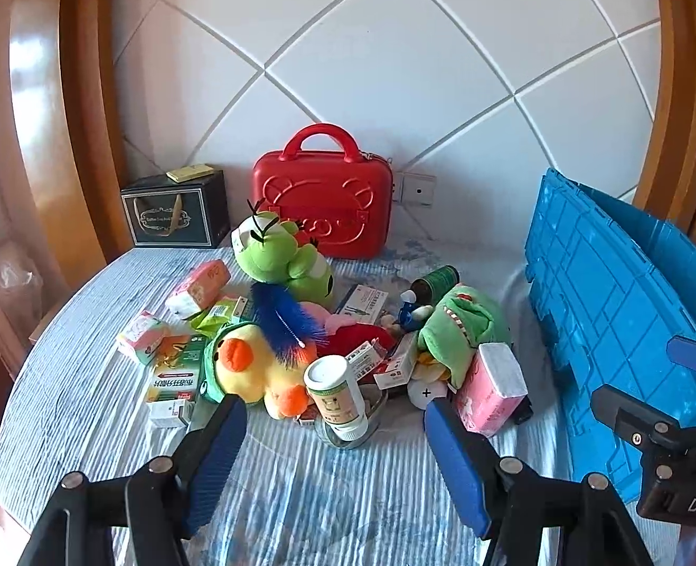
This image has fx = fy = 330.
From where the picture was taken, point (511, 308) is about twenty-five inches away.
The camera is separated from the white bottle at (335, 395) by thirteen inches.
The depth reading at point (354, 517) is twelve inches.
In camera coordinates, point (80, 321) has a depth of twenty-one inches.
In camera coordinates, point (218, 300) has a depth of twenty-two inches.
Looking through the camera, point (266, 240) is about nineteen inches away.
